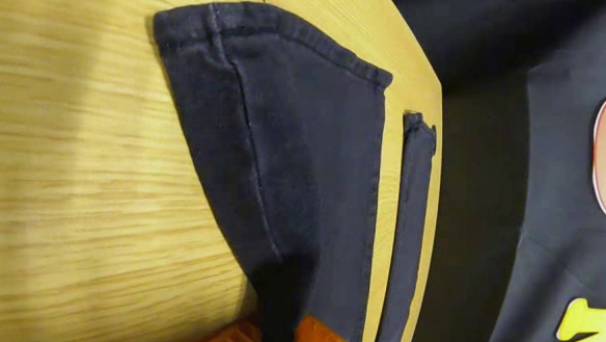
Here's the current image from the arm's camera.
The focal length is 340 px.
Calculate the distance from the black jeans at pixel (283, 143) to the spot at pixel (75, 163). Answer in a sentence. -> Measured point to point, the black jeans at pixel (283, 143) and the spot at pixel (75, 163) are 0.079 m apart.
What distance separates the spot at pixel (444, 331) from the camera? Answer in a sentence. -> The estimated depth of the spot at pixel (444, 331) from the camera is 0.579 m.
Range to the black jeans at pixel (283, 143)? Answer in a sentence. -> The image puts the black jeans at pixel (283, 143) at a depth of 0.131 m.
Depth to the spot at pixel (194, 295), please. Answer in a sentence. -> Measured from the camera, the spot at pixel (194, 295) is 0.111 m away.
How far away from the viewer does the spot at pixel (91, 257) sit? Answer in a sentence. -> Judging by eye, the spot at pixel (91, 257) is 0.077 m from the camera.
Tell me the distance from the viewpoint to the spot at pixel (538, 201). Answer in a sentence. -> The range from the camera to the spot at pixel (538, 201) is 0.519 m.
